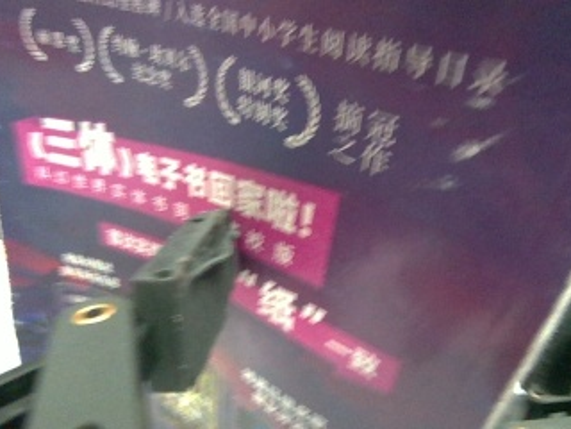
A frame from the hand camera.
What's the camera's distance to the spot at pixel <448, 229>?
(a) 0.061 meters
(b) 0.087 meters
b
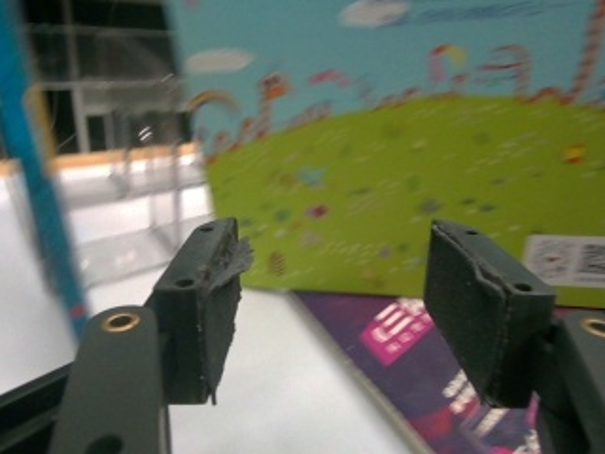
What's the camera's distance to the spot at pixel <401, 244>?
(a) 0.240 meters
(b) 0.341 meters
a
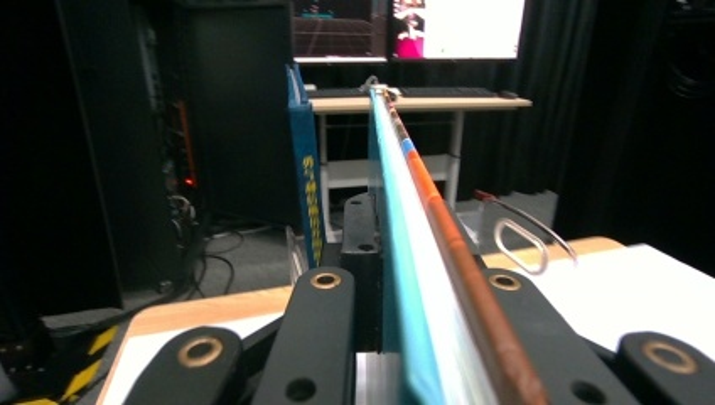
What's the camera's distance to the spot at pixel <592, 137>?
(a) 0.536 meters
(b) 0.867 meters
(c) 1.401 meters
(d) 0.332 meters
c
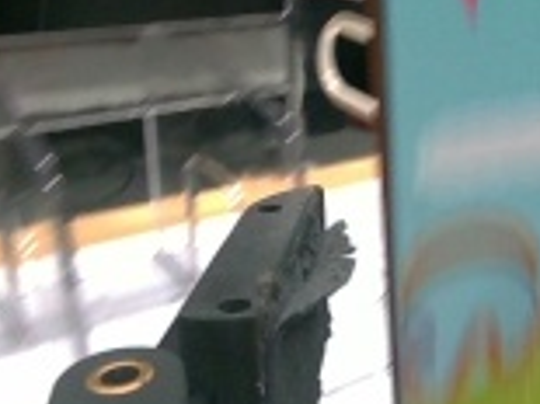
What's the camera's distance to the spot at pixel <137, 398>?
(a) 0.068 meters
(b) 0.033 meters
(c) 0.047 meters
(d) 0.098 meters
a
